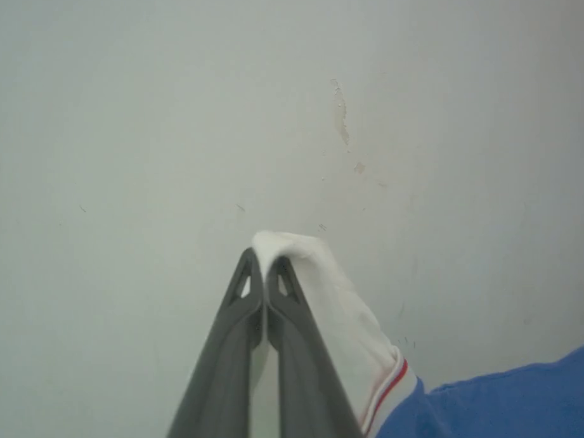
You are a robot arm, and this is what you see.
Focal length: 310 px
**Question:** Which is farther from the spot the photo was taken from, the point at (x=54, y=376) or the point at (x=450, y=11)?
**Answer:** Checking the point at (x=54, y=376) against the point at (x=450, y=11), the farther from the camera turns out to be the point at (x=450, y=11).

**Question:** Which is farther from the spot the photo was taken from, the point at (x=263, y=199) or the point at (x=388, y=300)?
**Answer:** Checking the point at (x=263, y=199) against the point at (x=388, y=300), the farther from the camera turns out to be the point at (x=388, y=300).

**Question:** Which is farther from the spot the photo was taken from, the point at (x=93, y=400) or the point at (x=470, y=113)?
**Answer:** Checking the point at (x=93, y=400) against the point at (x=470, y=113), the farther from the camera turns out to be the point at (x=470, y=113).

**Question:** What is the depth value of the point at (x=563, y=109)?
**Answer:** The distance from the camera to the point at (x=563, y=109) is 22.0 inches.

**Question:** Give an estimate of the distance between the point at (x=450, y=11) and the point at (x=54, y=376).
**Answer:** A string stretched from the point at (x=450, y=11) to the point at (x=54, y=376) would measure 30.8 inches.

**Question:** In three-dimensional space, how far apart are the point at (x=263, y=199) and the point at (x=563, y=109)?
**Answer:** The estimated distance from the point at (x=563, y=109) to the point at (x=263, y=199) is 21.9 inches.

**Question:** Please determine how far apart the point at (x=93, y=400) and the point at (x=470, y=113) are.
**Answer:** From the point at (x=93, y=400) to the point at (x=470, y=113) it is 28.5 inches.

